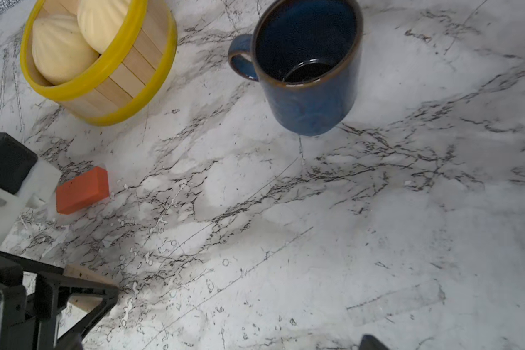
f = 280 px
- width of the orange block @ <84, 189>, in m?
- A gripper closing on the orange block @ <84, 189> needs an opening of about 0.033 metres.
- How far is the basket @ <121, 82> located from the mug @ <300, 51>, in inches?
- In the real scene, the basket @ <121, 82> and the mug @ <300, 51> are separated by 6.8 inches, point to point.
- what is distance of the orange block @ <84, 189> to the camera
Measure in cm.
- The depth of the orange block @ <84, 189> is 29.3 centimetres.
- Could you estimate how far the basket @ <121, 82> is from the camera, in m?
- The basket @ <121, 82> sits 0.276 metres from the camera.
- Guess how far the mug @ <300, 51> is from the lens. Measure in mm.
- The distance from the camera to the mug @ <300, 51> is 208 millimetres.
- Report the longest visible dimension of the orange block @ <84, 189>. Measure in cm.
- Judging from the image, the orange block @ <84, 189> is about 6.3 centimetres long.
